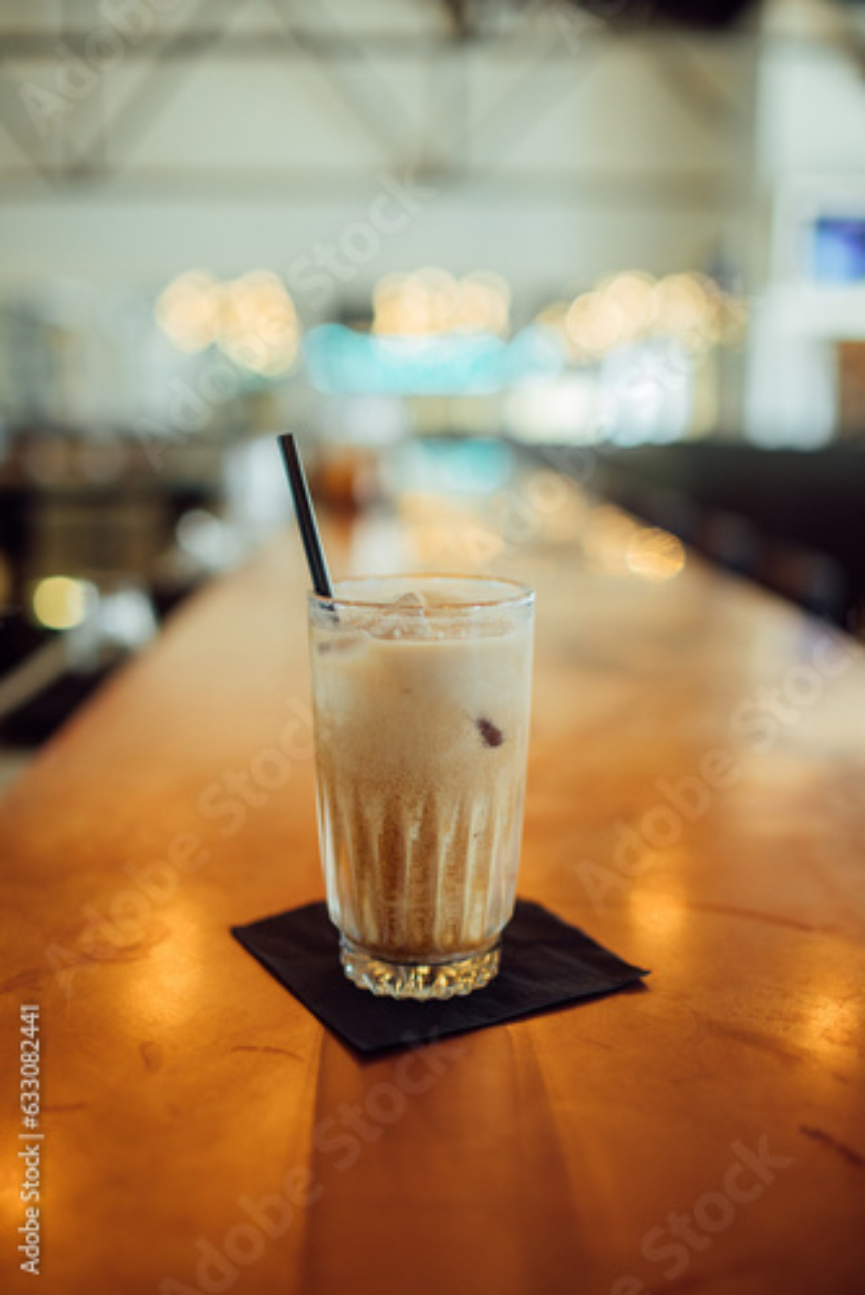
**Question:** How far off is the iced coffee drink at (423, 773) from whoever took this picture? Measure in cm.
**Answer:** 60.4 cm

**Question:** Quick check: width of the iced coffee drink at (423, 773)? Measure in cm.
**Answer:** 7.0 cm

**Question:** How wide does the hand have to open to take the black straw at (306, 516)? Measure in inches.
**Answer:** 0.2 in

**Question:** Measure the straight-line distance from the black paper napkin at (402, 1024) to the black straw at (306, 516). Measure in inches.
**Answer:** 7.1 in

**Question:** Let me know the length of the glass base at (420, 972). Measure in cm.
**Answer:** 5.2 cm

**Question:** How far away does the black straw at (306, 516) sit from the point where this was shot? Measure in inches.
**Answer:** 24.5 in

